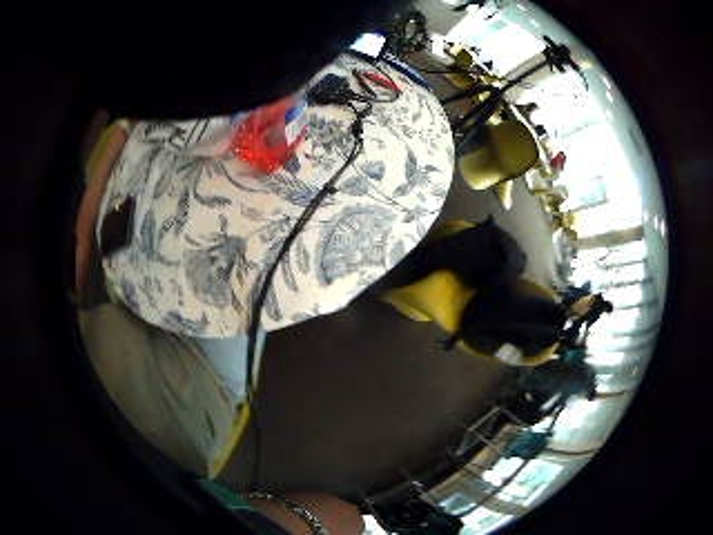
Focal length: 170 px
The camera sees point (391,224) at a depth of 21.7 centimeters.
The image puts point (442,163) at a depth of 27.2 centimeters.
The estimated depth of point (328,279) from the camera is 18.3 centimeters.
